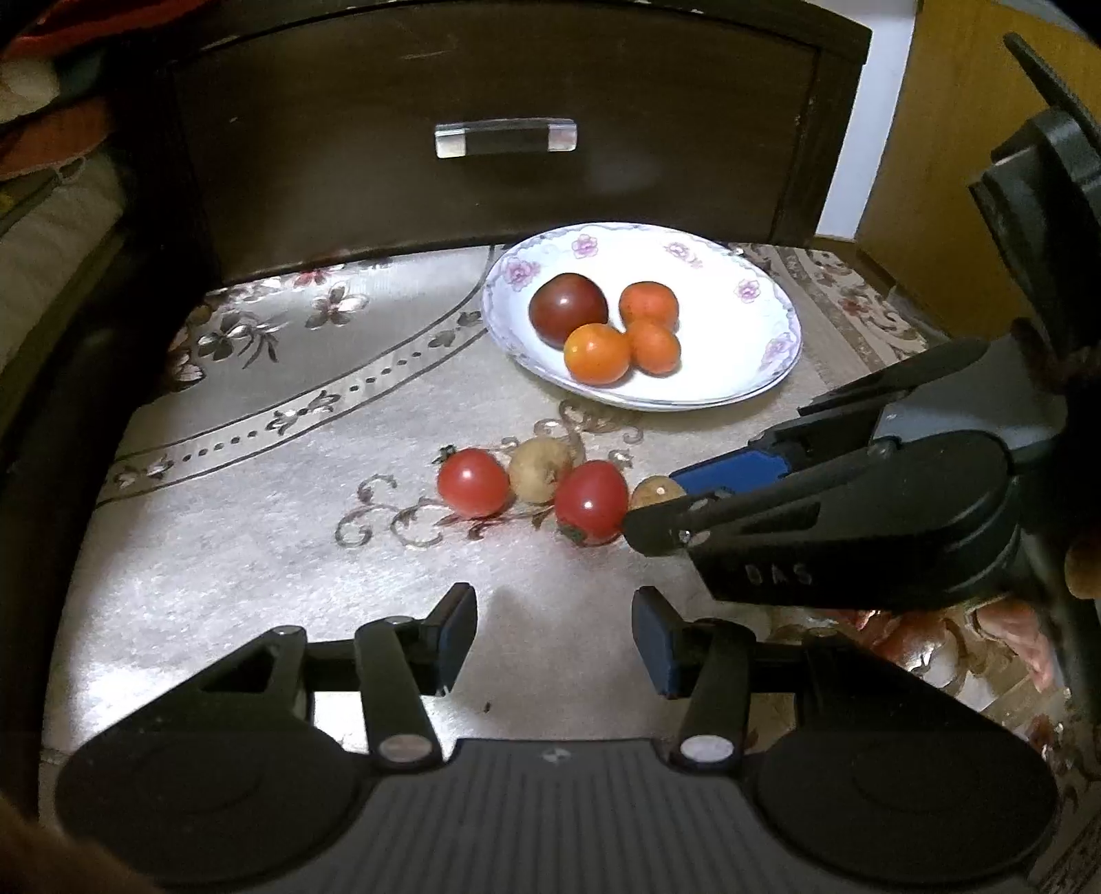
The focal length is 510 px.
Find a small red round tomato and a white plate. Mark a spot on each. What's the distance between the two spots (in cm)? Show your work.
Small red round tomato: pixel (590, 500), depth ~ 19.4 cm
White plate: pixel (740, 333), depth ~ 29.0 cm
Gap in the image plane ~ 13.8 cm
Depth gap = 29.0 - 19.4 = 9.6 cm
Straight-line distance = sqrt(gap in the image plane**2 + depth gap**2) = sqrt(13.8**2 + 9.6**2) = 16.8 cm
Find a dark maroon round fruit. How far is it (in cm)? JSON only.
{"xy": [568, 302], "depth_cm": 25.4}
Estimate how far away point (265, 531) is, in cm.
20.6
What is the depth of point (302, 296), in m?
0.312
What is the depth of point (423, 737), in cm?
6.3
